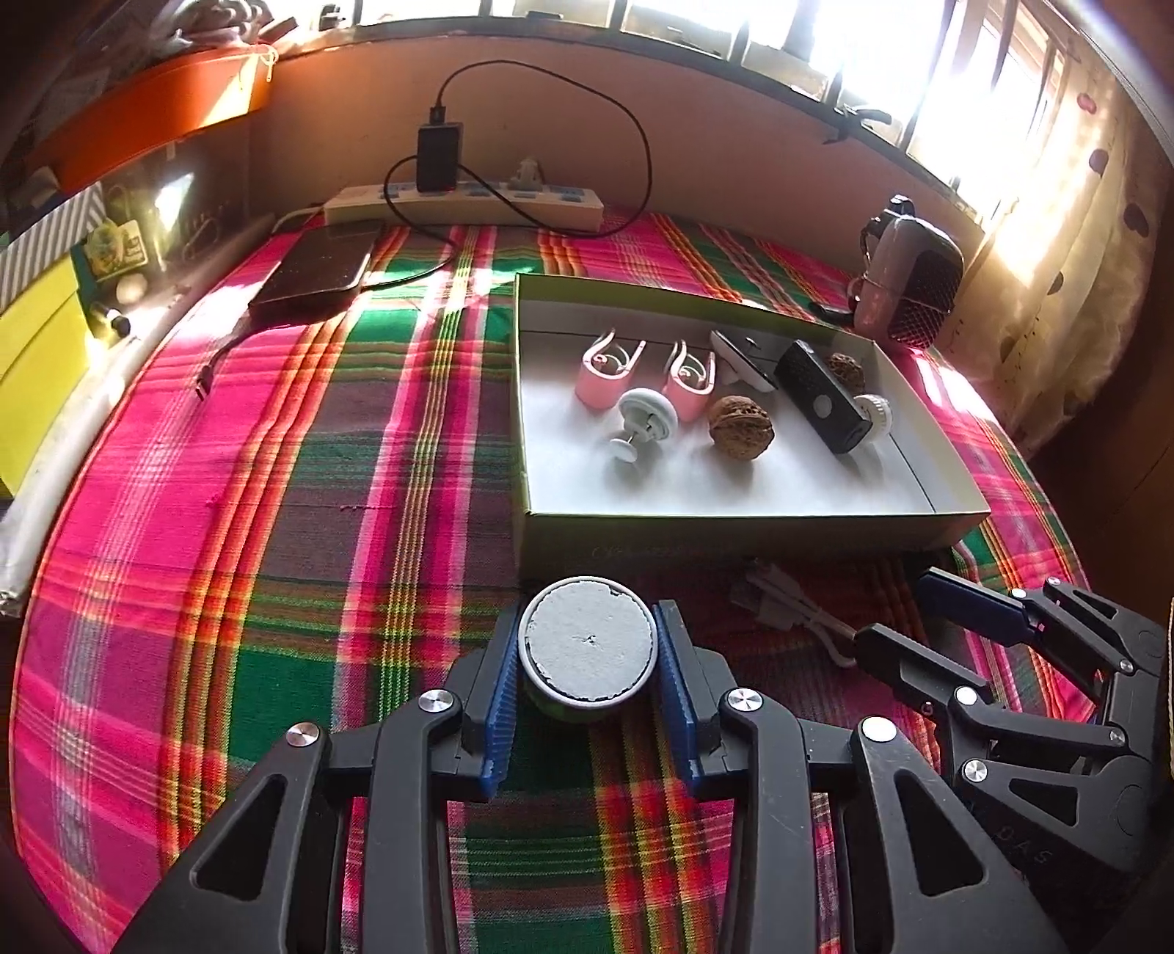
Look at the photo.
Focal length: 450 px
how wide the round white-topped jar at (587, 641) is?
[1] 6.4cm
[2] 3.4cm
[2]

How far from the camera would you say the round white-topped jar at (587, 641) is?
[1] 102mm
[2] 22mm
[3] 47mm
[1]

